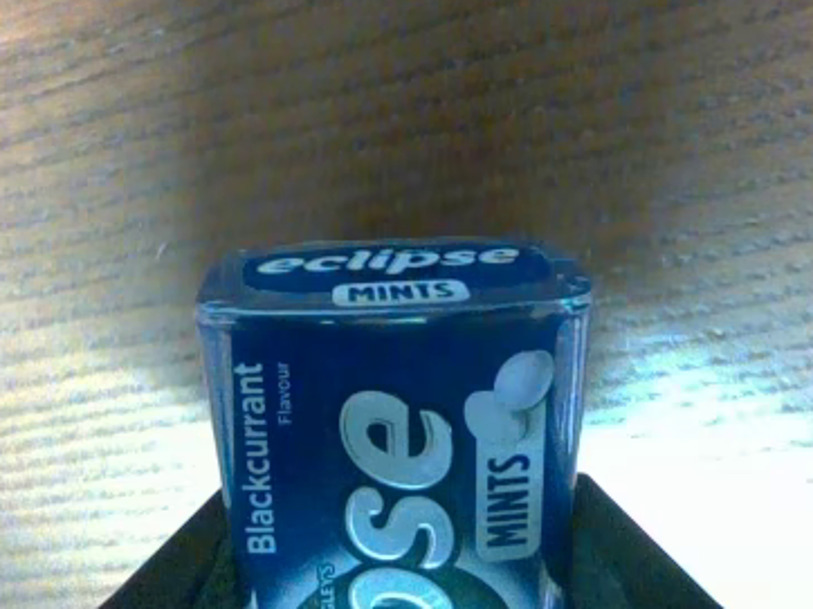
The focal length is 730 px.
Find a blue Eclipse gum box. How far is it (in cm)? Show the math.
Location: (394, 347)
Edges: (218, 455), (573, 455)
Size in pixels = 573 - 218 = 355 px
True size ≈ 3.5 cm
Depth = focal length × true size / size in pixels = 730 × 3.5 / 355 = 7.2 cm
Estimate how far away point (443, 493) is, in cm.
7.2
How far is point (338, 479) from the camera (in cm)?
7.1
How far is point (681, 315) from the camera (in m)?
0.101
